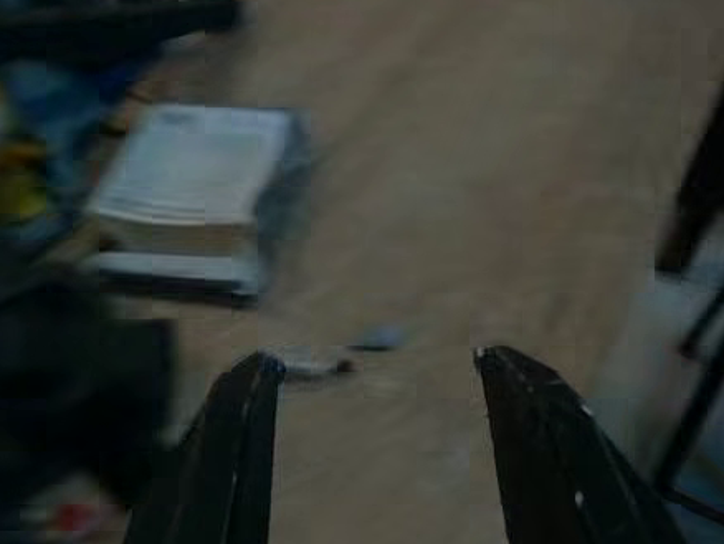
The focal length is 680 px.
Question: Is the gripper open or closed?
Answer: open

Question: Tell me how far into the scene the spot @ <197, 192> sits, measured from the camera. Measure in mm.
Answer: about 279 millimetres

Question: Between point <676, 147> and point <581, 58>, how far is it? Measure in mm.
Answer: about 82 millimetres

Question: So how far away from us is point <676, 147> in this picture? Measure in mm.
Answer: about 308 millimetres

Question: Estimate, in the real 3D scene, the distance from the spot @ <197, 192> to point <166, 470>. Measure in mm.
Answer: about 213 millimetres

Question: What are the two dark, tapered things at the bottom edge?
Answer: gripper fingers

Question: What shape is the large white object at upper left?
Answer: boxy, rectangular

